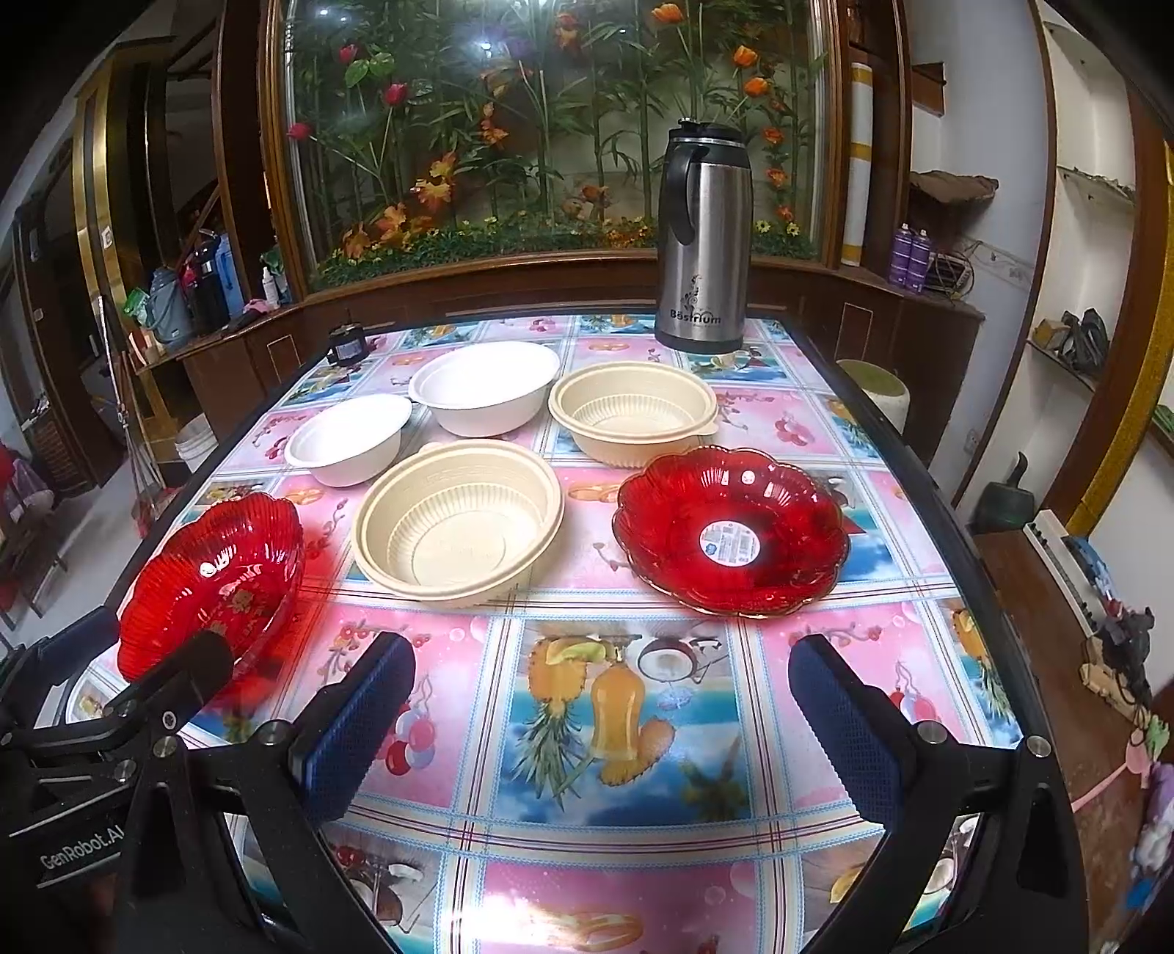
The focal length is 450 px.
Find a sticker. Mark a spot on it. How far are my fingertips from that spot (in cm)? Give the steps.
Where the fingertips would meet: pixel (602, 630), depth ~ 12.9 cm
Sticker: pixel (729, 531), depth ~ 32.1 cm
Forward = object depth - fingertip depth = 32.1 - 12.9 = 19.2 cm
Right of the fingertips ~ 9.4 cm
Down from the fingertips ~ -1.7 cm
Total distance = sqrt(forward**2 + right**2 + down**2) = sqrt(19.2**2 + 9.4**2 + (-1.7)**2) = 21.4 cm
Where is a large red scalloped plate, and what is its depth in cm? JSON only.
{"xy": [217, 569], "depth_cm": 28.2}
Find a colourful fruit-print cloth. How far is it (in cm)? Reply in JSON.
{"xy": [608, 704], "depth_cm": 22.8}
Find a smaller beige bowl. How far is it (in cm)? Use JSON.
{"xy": [630, 410], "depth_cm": 44.3}
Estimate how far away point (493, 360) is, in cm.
47.3
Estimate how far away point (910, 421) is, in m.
1.325
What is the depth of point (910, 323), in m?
1.096
